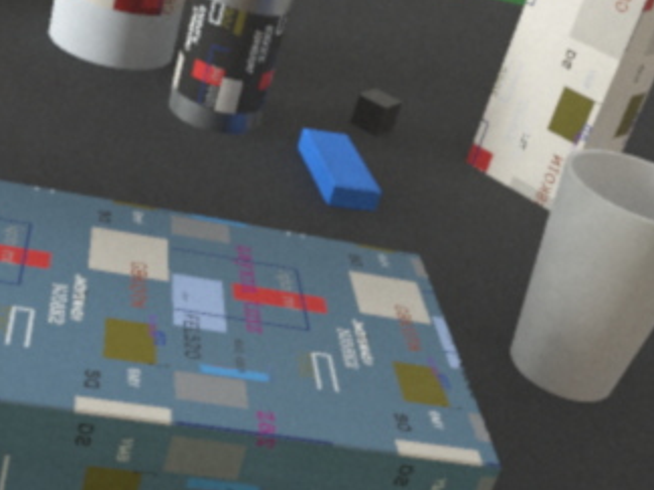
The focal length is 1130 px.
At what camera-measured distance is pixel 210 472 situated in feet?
1.244

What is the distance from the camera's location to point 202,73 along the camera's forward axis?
710mm

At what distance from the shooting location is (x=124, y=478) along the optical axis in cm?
37.6

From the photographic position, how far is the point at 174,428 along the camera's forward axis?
0.367m
